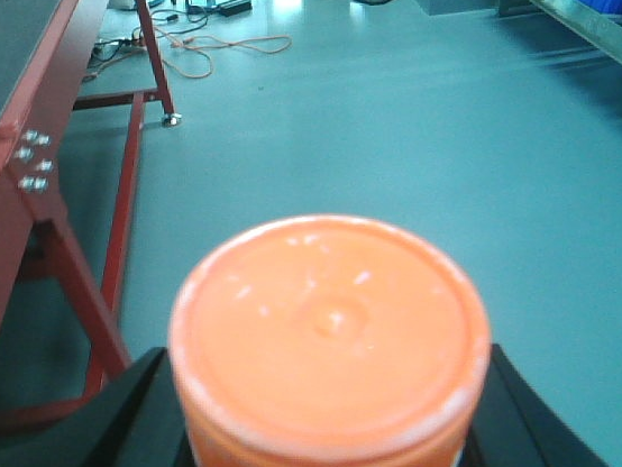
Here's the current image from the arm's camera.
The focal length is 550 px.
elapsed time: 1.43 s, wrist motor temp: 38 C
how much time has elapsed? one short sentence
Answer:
The elapsed time is 1.43 s.
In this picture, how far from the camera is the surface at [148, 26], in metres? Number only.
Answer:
1.90
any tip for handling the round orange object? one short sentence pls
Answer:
Use a gentle, even force on its sides so it doesn't get crushed or slip.
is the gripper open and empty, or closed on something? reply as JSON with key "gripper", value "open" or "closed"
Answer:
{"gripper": "closed"}
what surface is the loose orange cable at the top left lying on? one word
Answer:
Floor
